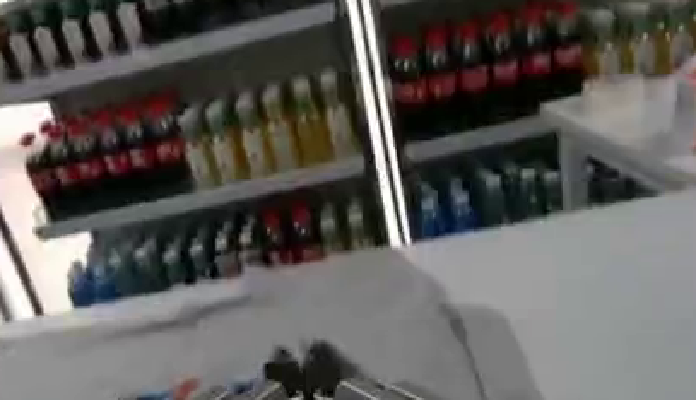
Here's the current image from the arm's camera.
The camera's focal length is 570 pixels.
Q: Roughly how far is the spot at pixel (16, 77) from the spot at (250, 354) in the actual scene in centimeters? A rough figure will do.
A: approx. 123 cm
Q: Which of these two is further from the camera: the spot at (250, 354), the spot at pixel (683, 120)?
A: the spot at pixel (683, 120)
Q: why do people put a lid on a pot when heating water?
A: The lid traps heat and steam, so the water boils sooner.
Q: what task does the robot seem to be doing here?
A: Probably handling or folding cloth
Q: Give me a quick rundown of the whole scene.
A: A gripper at the bottom edge points at a pale surface with grey fabric lying on it. Behind that are lit shelves lined with bottles, some dark with red caps and labels, others yellowish, blue or green. The image is tilted and fairly blurry.
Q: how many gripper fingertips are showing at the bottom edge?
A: There are two dark fingertips at the bottom.
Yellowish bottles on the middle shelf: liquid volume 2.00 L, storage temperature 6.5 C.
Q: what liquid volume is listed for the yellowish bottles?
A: 2.00 L
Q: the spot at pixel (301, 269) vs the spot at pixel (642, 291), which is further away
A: the spot at pixel (301, 269)
